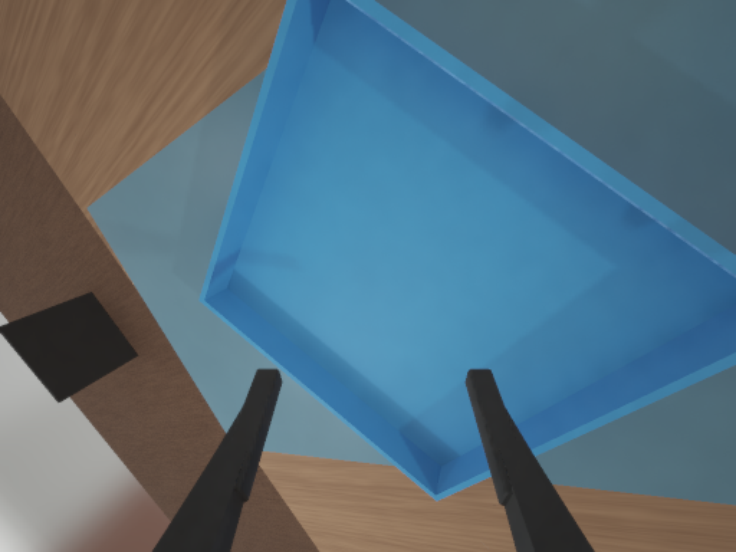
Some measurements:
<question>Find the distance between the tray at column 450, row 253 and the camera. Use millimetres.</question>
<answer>160 millimetres</answer>
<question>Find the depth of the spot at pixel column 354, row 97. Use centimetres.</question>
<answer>14.8 centimetres</answer>
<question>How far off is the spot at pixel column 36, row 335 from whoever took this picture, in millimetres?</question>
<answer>1815 millimetres</answer>
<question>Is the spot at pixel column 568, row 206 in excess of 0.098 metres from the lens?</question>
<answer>Yes</answer>
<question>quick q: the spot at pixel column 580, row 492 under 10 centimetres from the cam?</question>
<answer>No</answer>
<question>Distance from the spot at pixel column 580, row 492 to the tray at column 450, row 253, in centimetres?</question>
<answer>17.5 centimetres</answer>
